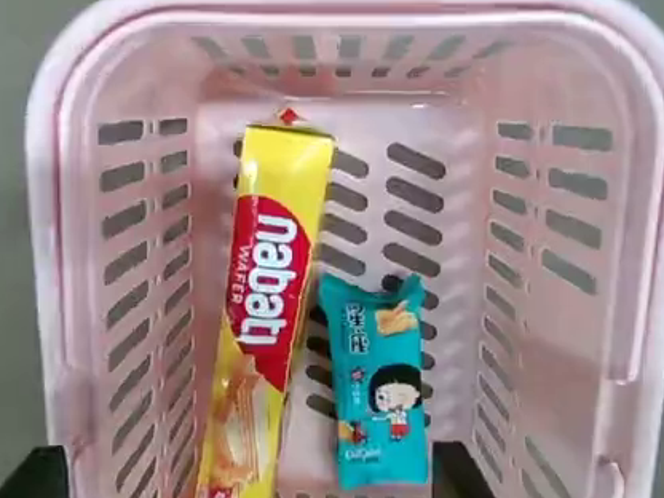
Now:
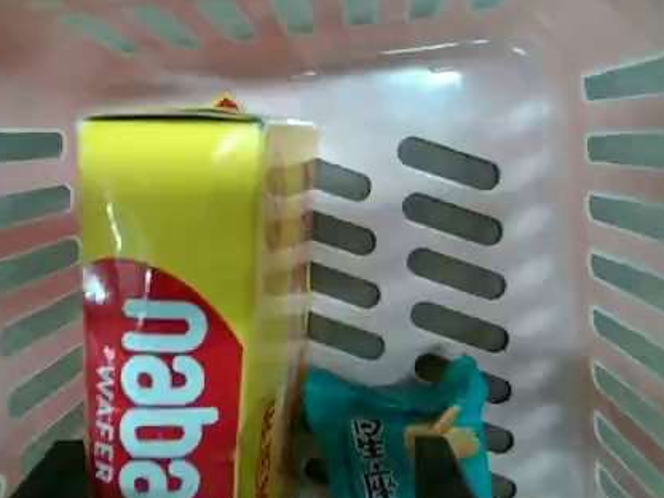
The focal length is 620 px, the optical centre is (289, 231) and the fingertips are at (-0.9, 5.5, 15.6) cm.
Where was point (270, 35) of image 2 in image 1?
[324, 76]
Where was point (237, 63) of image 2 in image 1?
[298, 86]
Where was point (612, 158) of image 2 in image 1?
[505, 170]
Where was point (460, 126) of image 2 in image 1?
[425, 140]
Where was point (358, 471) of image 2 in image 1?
[347, 333]
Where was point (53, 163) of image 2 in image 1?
[184, 136]
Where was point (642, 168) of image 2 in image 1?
[515, 177]
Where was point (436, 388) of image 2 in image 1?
[395, 294]
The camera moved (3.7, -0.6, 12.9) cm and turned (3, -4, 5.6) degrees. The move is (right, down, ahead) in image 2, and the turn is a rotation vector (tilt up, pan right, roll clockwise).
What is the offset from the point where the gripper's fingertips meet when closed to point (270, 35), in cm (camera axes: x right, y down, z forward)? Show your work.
In image 1: (324, 76)
Lens distortion: small
With the camera's turn undone = (324, 76) rotated by (-3, 4, -5.6) degrees = (353, 105)
Disparity in x = 353 - 270 = 83 px
Pixels from centre = 353 - 289 = 64 px
Depth = (focal length × move right - pixels from centre × move ahead) / disparity = (620 × 3.7 - 64 × 12.9) / 83 = (2294 - 825.6) / 83 = 1468.4 / 83 = 17.7 cm
Right of the camera = (x - centre x) × depth / focal length = (270 - 289) × 17.7 / 620 = -0.5 cm
Down from the camera = (y - centre y) × depth / focal length = (35 - 231) × 17.7 / 620 = -5.6 cm
From the fingertips = (right, down, depth) - fingertips = (-0.5, -5.6, 17.7) - (-0.9, 5.5, 15.6) = (0.4, -11.1, 2.1) cm
Between the fingers? no
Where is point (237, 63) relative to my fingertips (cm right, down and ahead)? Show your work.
In image 1: (298, 86)
Lens distortion: small
With the camera's turn undone = (298, 86) rotated by (-3, 4, -5.6) degrees = (328, 117)
Disparity in x = 328 - 237 = 91 px
Pixels from centre = 328 - 289 = 39 px
Depth = (focal length × move right - pixels from centre × move ahead) / disparity = (620 × 3.7 - 39 × 12.9) / 91 = (2294 - 503.1) / 91 = 1790.9 / 91 = 19.7 cm
Right of the camera = (x - centre x) × depth / focal length = (237 - 289) × 19.7 / 620 = -1.7 cm
Down from the camera = (y - centre y) × depth / focal length = (63 - 231) × 19.7 / 620 = -5.3 cm
From the fingertips = (right, down, depth) - fingertips = (-1.7, -5.3, 19.7) - (-0.9, 5.5, 15.6) = (-0.8, -10.8, 4.1) cm
Between the fingers? no
